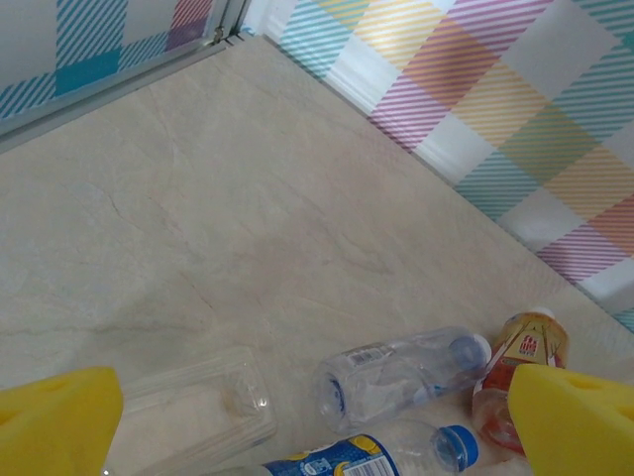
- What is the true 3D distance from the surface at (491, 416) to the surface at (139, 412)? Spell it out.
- Two hundred eighty-nine millimetres
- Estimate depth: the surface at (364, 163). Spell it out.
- Five hundred thirteen millimetres
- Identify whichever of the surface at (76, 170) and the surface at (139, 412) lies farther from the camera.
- The surface at (76, 170)
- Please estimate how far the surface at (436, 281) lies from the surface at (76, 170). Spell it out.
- Three hundred seventy-seven millimetres
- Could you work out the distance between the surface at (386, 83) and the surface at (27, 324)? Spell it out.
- Five hundred eight millimetres
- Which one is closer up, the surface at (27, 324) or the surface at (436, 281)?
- The surface at (27, 324)
